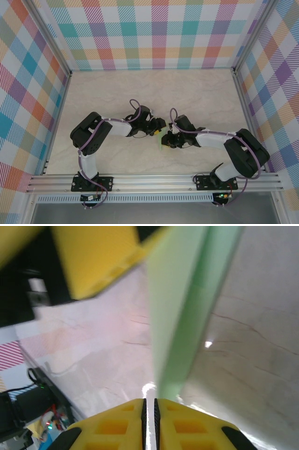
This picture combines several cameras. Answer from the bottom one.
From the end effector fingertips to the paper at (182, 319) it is 4.8 centimeters.
